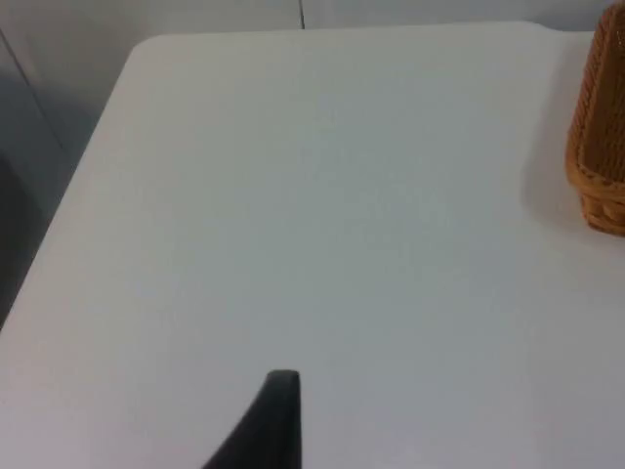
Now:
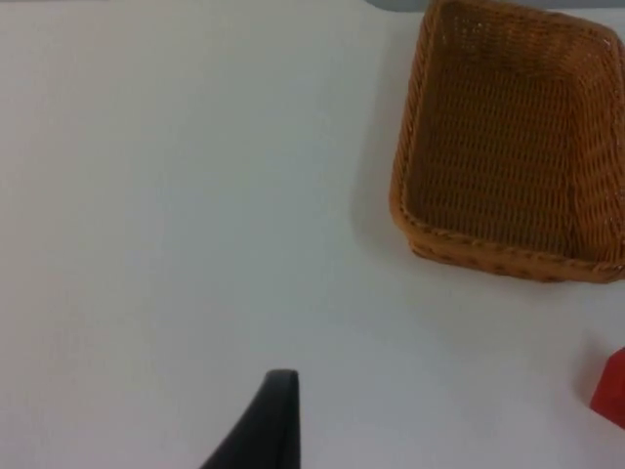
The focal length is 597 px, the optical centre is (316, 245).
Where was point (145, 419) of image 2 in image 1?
[318, 341]
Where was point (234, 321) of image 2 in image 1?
[404, 271]
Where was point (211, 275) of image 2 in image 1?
[383, 233]
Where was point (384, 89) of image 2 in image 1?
[557, 92]
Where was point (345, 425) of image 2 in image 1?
[514, 369]
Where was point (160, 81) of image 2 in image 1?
[346, 87]
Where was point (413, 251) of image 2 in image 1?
[589, 224]
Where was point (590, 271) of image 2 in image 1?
out of view
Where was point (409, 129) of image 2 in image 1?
[586, 104]
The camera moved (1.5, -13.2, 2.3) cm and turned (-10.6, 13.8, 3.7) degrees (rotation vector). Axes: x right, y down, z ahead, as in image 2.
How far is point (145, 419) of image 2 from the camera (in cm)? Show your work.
Same point in image 1: (318, 341)
Lens distortion: small
Corrected for the turn = (318, 341) rotated by (10.6, -13.8, -3.7) degrees = (175, 235)
Disparity in y = 235 - 419 = -184 px
Pixels from centre = 235 - 245 = -10 px
Depth = (focal length * move down - pixels from centre * move ahead) / disparity = (597 * (-13.2) - (-10) * 2.3) / (-184) = (-7880.4 - (-23)) / (-184) = -7857.4 / (-184) = 42.7 cm
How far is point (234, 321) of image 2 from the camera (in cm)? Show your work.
Same point in image 1: (404, 271)
Lens distortion: small
Corrected for the turn = (404, 271) rotated by (10.6, -13.8, -3.7) degrees = (257, 159)
Disparity in y = 159 - 321 = -162 px
Pixels from centre = 159 - 245 = -86 px
Depth = (focal length * move down - pixels from centre * move ahead) / disparity = (597 * (-13.2) - (-86) * 2.3) / (-162) = (-7880.4 - (-197.8)) / (-162) = -7682.6 / (-162) = 47.4 cm
